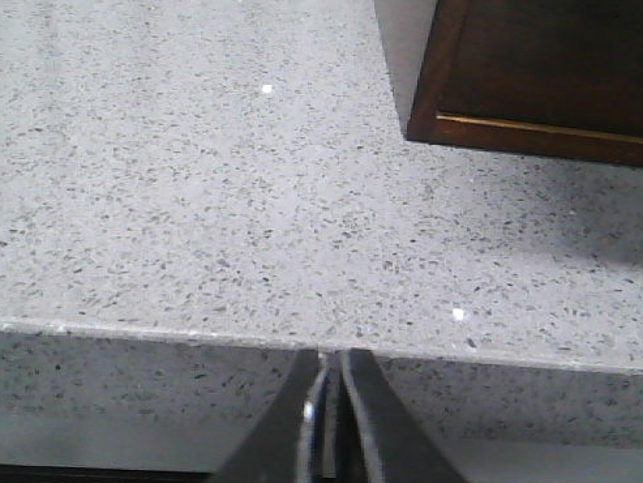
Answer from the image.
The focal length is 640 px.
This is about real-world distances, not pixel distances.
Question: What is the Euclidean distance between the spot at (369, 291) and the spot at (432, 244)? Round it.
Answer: 3 cm

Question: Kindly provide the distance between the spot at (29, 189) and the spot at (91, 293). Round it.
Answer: 6 cm

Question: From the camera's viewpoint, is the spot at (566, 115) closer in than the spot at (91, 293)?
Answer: no

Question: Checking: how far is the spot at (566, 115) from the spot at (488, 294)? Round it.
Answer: 11 cm

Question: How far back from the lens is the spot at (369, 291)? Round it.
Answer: 20 cm

